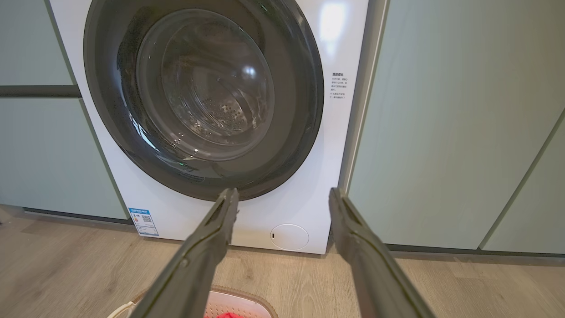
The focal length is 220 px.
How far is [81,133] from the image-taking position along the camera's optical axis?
55.6 cm

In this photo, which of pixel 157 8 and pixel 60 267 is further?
pixel 60 267

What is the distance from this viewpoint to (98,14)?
386 millimetres

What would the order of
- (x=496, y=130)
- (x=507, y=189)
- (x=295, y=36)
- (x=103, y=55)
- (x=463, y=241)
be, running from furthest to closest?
(x=463, y=241) → (x=507, y=189) → (x=496, y=130) → (x=103, y=55) → (x=295, y=36)

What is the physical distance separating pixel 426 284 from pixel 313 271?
0.323 metres

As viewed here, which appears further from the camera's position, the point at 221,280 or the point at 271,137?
the point at 221,280

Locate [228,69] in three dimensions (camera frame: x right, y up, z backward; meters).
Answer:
(-0.112, 0.184, -0.460)

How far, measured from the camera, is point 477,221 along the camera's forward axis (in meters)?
0.598

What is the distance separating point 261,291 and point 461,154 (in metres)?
0.602

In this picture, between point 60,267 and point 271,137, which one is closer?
point 271,137

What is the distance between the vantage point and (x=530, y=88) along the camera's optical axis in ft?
1.431

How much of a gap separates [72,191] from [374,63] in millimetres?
909

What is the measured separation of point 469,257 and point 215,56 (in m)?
0.947

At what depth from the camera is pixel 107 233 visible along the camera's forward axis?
769 mm

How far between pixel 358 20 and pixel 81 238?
1040 millimetres

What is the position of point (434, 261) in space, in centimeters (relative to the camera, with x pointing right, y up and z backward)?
(47.9, -32.3, -70.2)

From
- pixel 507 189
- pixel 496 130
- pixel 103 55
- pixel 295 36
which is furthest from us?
pixel 507 189

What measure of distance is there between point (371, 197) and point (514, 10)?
1.503 ft

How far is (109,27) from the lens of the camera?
399mm

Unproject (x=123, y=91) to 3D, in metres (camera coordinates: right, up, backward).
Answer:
(-0.346, 0.146, -0.476)

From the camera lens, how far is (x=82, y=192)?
2.187 ft

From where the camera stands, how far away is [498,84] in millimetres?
437

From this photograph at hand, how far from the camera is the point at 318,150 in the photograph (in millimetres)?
511
